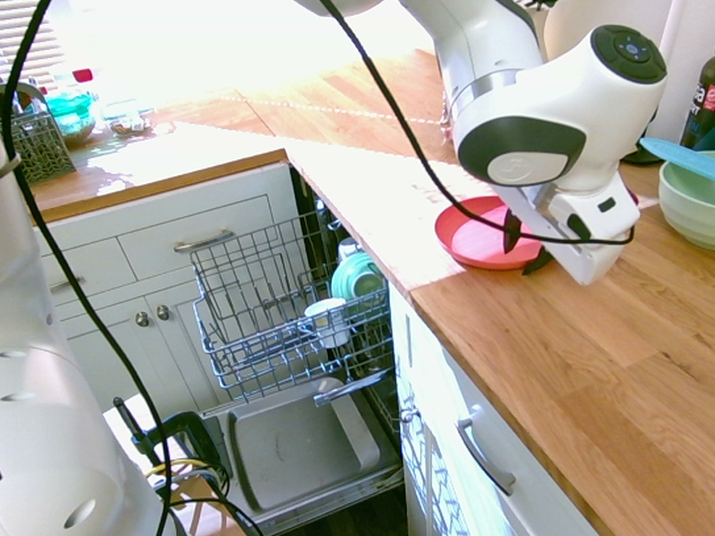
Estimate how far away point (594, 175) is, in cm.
50.3
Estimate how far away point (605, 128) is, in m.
0.444
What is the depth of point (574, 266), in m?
0.599
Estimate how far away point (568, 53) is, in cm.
42.7
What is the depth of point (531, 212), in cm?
62.2
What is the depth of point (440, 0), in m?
0.445
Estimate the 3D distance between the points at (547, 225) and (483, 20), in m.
0.238
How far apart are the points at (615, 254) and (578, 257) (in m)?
0.039
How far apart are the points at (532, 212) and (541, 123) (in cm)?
19.7
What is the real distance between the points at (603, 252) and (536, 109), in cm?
19.1
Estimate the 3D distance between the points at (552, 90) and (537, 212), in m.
0.201
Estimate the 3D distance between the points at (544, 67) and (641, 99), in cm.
8.3
